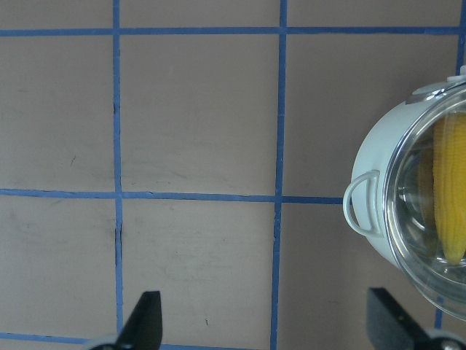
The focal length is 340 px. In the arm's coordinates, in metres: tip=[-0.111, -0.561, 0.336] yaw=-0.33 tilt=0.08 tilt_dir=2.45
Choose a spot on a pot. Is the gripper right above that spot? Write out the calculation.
Pot: at (371, 152)
Spot straight below the gripper: (261, 197)
Offset right in the picture ≈ 0.130 m
Offset up in the picture ≈ 0.065 m
Picture right, in the arm's axes = (cos(yaw), sin(yaw)) = (cos(-0.33), sin(-0.33)) = (0.946, -0.324)
Picture up, in the arm's axes = (-sin(yaw), cos(yaw)) = (0.324, 0.946)
Move = offset right × picture right + offset up × picture up = 0.130 × (0.946, -0.324) + 0.065 × (0.324, 0.946) = (0.144, 0.019) m
New position = tip + move = (-0.111, -0.561) + (0.144, 0.019) = (0.033, -0.542) m
Distance to move = √(0.144² + 0.019²) = 0.145 m
Lined up (within 0.02 m)? 0.145 ≥ 0.02, so no
